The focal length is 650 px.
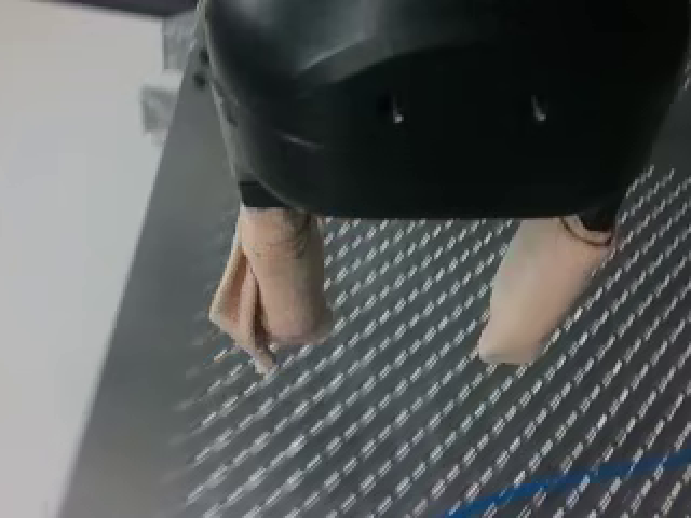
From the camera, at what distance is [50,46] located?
566 millimetres

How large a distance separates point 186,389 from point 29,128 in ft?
0.823

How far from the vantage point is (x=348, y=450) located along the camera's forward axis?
36.8 centimetres

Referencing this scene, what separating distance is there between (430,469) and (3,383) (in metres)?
0.241

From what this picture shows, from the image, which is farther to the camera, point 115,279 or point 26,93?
point 26,93

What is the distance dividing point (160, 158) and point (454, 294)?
234mm

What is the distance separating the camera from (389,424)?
383 mm

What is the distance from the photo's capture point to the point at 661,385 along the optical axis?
16.99 inches

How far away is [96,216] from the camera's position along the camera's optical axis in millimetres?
450

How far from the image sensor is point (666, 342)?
0.456m

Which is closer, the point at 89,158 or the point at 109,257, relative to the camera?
the point at 109,257

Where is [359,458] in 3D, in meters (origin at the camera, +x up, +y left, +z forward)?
(-0.112, -0.008, 0.366)

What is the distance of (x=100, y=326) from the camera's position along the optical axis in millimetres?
398

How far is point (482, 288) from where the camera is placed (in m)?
0.461

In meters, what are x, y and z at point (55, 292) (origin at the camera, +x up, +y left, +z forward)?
(-0.021, 0.176, 0.409)

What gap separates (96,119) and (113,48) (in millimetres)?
97

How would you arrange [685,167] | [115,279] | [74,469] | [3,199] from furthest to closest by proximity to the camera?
1. [685,167]
2. [3,199]
3. [115,279]
4. [74,469]

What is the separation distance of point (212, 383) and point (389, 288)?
0.135 meters

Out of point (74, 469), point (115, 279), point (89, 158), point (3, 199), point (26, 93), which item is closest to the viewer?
point (74, 469)

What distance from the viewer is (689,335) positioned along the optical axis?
1.520ft

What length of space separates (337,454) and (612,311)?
0.233 meters

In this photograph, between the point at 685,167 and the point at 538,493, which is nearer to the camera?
the point at 538,493

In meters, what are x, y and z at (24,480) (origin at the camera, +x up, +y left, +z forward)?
(-0.112, 0.162, 0.337)
